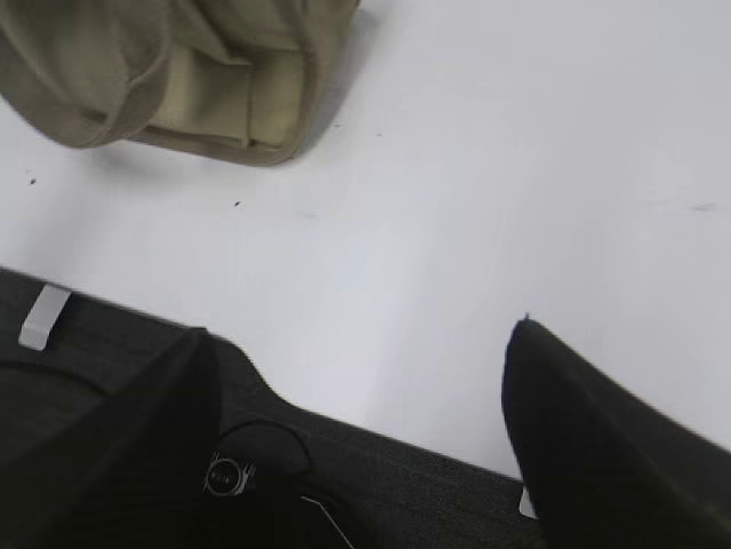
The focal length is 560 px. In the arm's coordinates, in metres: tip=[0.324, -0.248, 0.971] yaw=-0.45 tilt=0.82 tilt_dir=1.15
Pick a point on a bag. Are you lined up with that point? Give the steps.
Bag: pixel (219, 79)
Going straight down, the gripper lands at: (371, 475)
Offset right in the image ≈ -0.085 m
Offset up in the image ≈ 0.206 m
Image right, in the arm's axes = (cos(yaw), sin(yaw)) = (cos(-0.45), sin(-0.45)) = (0.900, -0.435)
Image up, in the arm's axes = (-sin(yaw), cos(yaw)) = (0.435, 0.900)
Move = offset right × image right + offset up × image up = -0.085 × (0.900, -0.435) + 0.206 × (0.435, 0.900) = (0.013, 0.222) m
Target = tip + move = (0.324, -0.248) + (0.013, 0.222) = (0.337, -0.026) m
Length of the move = √(0.013² + 0.222²) = 0.222 m
Lined up (within 0.02 m)? 0.222 ≥ 0.02, so no
